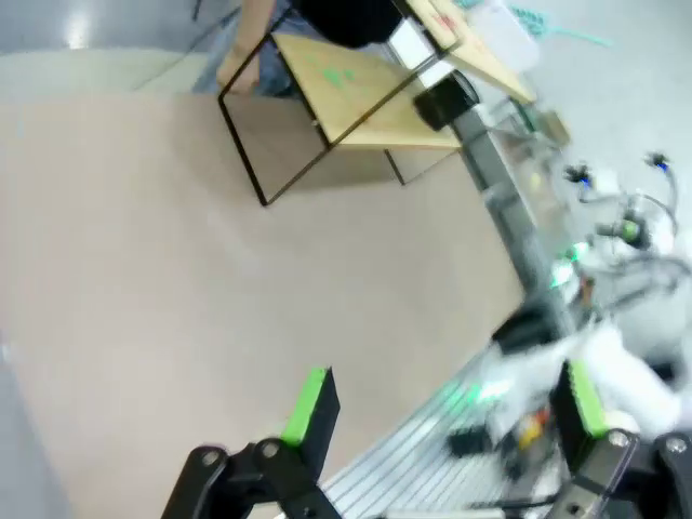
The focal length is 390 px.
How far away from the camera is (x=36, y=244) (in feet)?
1.187

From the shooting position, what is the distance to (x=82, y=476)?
11.65 inches

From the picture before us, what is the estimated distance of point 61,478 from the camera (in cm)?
27.3

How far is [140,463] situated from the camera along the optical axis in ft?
1.201

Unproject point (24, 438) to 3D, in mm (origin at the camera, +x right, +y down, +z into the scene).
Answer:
(-296, 161, 260)

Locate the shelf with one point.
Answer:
(357, 88)

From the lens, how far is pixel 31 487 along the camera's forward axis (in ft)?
0.787

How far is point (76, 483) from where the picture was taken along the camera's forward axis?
28.5cm

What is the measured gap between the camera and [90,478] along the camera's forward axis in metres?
0.302

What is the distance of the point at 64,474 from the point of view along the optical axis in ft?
0.917
